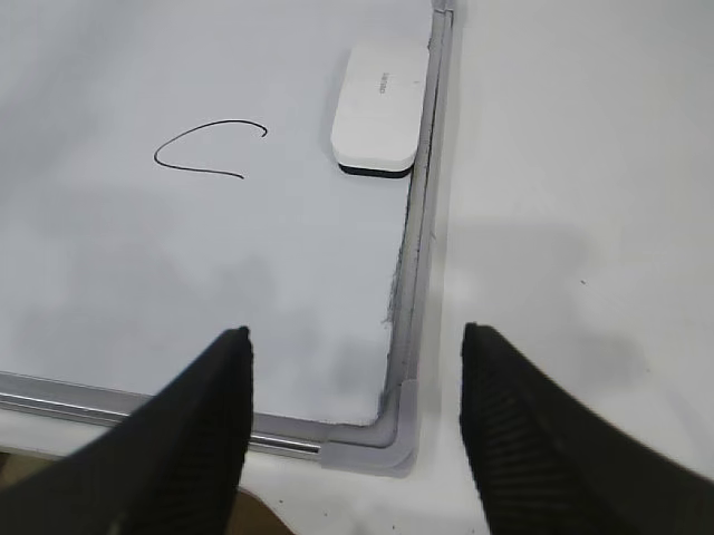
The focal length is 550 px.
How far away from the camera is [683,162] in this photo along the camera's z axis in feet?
1.340

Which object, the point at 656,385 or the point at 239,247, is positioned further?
the point at 239,247

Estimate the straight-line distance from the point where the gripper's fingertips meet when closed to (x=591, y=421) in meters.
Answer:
0.053

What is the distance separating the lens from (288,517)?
27.6 centimetres

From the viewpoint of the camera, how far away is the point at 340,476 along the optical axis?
288 millimetres

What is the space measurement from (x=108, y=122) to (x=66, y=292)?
0.153 meters

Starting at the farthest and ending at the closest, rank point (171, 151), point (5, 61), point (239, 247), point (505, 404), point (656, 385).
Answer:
point (5, 61)
point (171, 151)
point (239, 247)
point (656, 385)
point (505, 404)

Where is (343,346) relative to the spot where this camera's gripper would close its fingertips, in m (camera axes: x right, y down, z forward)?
(-0.008, 0.032, 0.198)

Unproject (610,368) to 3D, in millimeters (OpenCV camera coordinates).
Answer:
(146, 70, 320)

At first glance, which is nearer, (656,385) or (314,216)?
(656,385)

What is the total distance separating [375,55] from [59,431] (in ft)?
1.159

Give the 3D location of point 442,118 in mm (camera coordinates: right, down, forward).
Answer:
(66, -102, 435)

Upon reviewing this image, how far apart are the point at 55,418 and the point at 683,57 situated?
54.3cm

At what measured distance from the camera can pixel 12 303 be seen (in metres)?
0.339

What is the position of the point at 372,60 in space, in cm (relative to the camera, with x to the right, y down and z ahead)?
(1.0, -15.5, 45.7)

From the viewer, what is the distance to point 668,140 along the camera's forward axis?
420 mm

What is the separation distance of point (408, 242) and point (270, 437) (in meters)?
0.151

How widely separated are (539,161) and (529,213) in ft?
0.168

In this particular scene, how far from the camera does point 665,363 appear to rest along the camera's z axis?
321 millimetres

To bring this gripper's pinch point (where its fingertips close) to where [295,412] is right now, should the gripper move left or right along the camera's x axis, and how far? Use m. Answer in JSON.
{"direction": "left", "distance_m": 0.033}

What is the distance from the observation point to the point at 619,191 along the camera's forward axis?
1.290 ft

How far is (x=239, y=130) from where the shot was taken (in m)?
0.423

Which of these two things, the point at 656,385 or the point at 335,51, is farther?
the point at 335,51

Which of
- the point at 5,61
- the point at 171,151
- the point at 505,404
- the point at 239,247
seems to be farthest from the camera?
the point at 5,61

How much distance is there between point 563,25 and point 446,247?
275mm

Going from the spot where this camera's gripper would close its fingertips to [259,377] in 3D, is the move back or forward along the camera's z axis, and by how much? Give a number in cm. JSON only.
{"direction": "forward", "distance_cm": 18.5}

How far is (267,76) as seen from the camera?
45.9 centimetres
